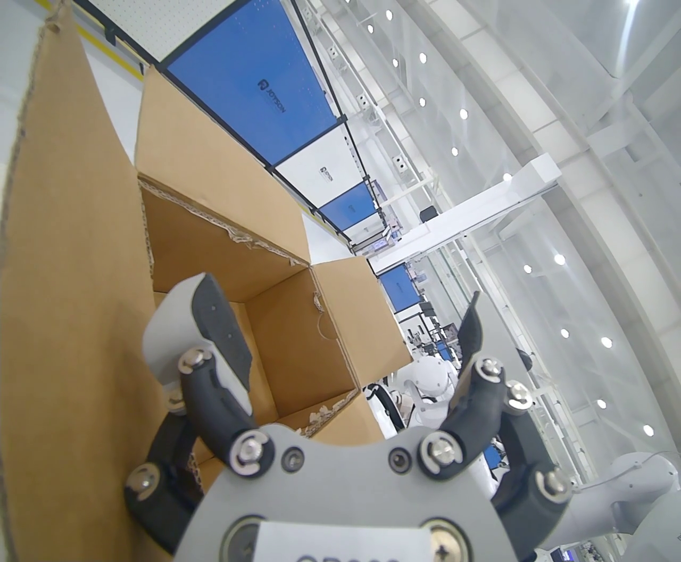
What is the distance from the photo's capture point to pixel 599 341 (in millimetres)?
4834

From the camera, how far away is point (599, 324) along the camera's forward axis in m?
4.68

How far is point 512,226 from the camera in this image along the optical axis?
5800 mm

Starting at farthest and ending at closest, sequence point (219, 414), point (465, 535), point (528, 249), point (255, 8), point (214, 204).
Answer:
point (528, 249) > point (255, 8) > point (214, 204) > point (219, 414) > point (465, 535)

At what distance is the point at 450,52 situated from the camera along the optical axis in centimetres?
500.2

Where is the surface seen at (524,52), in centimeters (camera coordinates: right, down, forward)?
(317.4, -411.1, 415.4)

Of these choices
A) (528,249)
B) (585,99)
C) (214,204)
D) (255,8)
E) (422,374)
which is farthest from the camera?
(528,249)

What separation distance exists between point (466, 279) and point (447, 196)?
7.425 feet

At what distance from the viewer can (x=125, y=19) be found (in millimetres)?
1362

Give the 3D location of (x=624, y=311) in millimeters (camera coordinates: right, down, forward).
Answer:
(4900, 549, 4114)

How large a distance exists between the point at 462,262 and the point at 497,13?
5196 millimetres

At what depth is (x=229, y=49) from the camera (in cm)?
175.2

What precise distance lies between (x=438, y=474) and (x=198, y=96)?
278.1 centimetres

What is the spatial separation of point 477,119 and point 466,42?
141.6 cm

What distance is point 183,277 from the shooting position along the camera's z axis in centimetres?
33.4

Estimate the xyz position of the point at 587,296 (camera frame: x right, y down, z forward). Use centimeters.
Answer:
(467.6, 30.5, 471.1)

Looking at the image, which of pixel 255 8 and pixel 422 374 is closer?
pixel 422 374

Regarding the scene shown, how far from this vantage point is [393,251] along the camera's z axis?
230.58 inches

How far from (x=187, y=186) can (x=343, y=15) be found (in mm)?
9632

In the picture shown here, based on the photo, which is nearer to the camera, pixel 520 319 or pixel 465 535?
pixel 465 535

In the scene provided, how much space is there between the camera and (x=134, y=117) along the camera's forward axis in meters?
1.39

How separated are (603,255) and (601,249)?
0.12 meters

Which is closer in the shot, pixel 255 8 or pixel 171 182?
pixel 171 182
